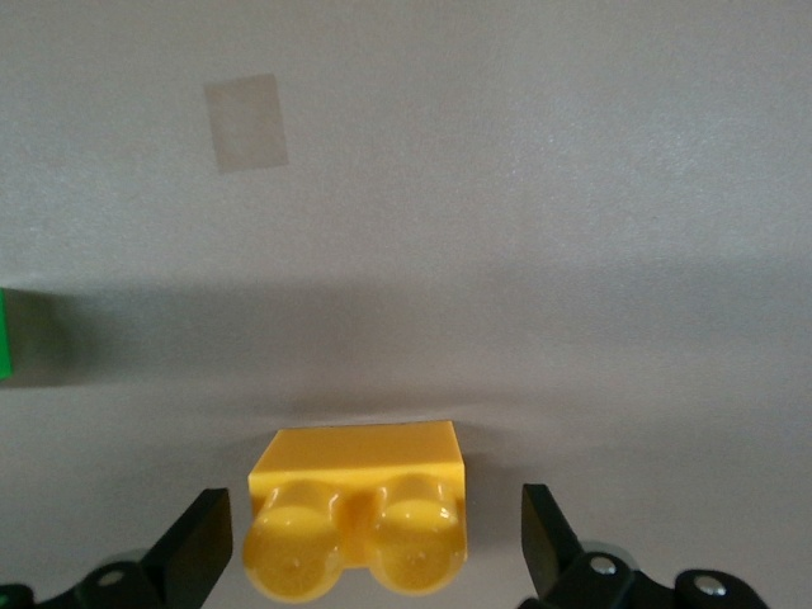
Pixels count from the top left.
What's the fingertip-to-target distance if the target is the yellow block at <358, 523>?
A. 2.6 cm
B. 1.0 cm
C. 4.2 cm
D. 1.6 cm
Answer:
A
